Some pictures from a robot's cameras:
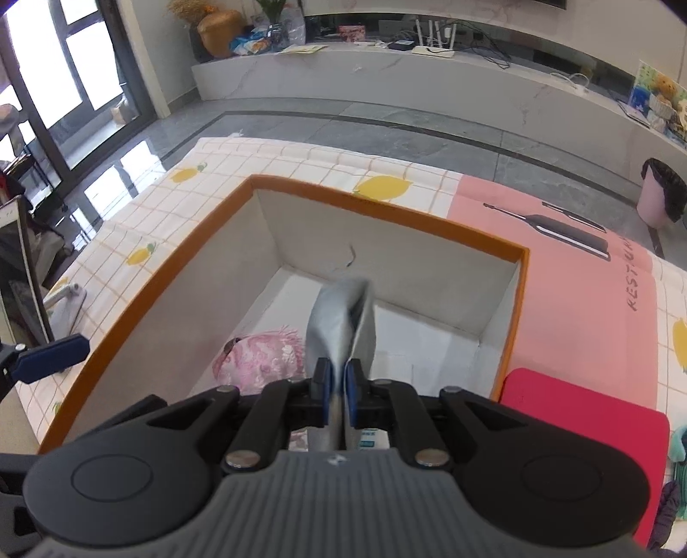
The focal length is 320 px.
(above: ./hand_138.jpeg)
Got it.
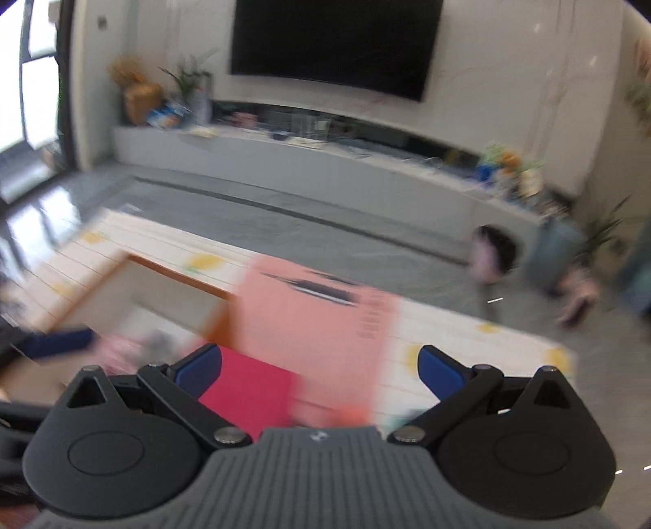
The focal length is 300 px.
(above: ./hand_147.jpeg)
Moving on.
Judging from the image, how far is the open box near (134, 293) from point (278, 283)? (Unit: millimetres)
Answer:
Close to 266 mm.
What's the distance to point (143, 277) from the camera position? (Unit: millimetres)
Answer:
I'd say 418 mm.
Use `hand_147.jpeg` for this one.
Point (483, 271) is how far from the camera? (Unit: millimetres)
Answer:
Depth: 1324 mm.
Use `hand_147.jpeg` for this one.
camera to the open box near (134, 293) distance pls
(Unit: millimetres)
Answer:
It's 451 mm away.
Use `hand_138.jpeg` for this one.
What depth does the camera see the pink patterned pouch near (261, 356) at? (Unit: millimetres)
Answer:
The depth is 232 mm.
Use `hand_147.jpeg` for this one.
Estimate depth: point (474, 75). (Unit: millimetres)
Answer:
Estimated at 1254 mm.
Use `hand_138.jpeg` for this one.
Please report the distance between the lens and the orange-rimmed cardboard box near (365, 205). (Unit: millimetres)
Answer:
Looks like 209 mm.
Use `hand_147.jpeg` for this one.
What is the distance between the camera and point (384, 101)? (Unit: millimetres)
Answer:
It's 1518 mm away.
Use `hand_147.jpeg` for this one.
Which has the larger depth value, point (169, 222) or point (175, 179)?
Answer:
point (175, 179)
